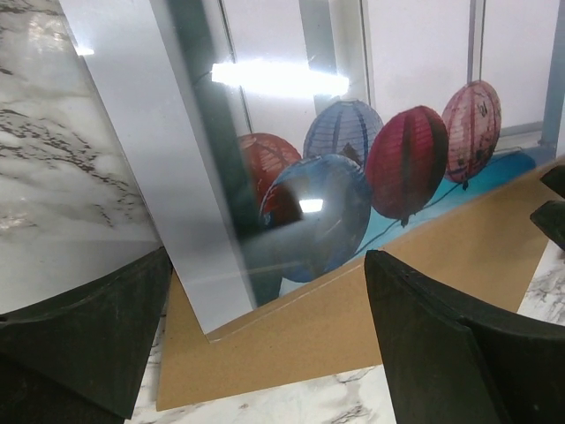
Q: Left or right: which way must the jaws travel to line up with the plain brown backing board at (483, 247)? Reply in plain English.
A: Pretty sure it's right.
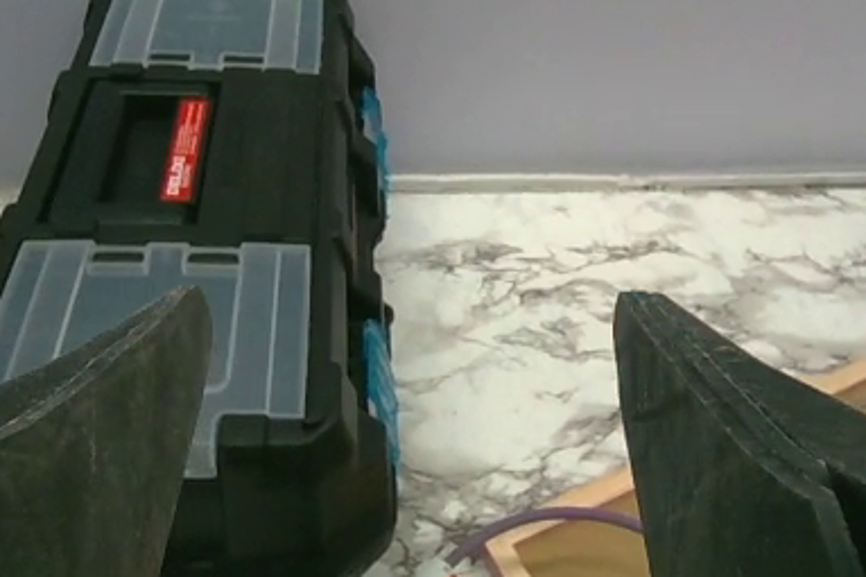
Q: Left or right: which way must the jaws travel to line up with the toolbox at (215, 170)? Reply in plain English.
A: Pretty sure it's left.
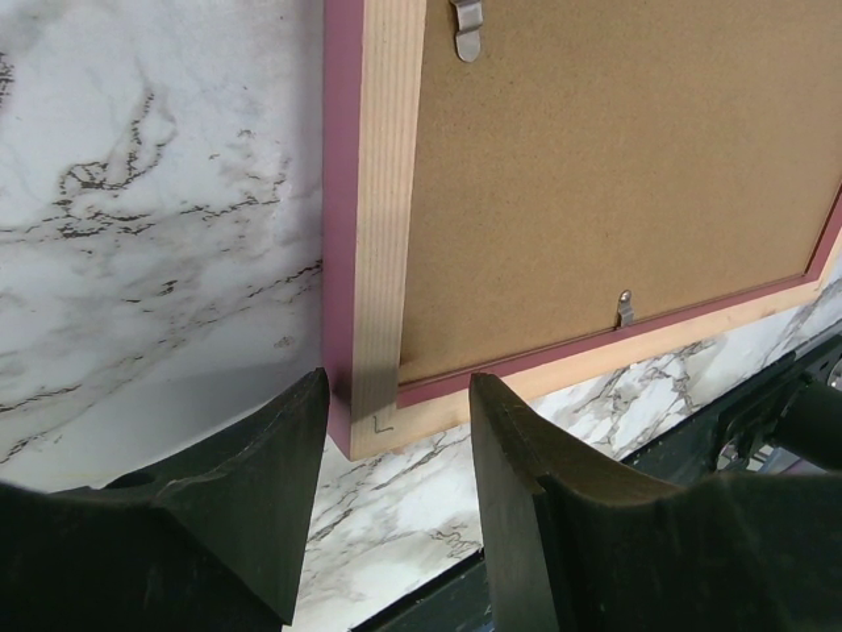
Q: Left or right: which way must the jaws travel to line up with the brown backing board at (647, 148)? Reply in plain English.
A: Pretty sure it's right.
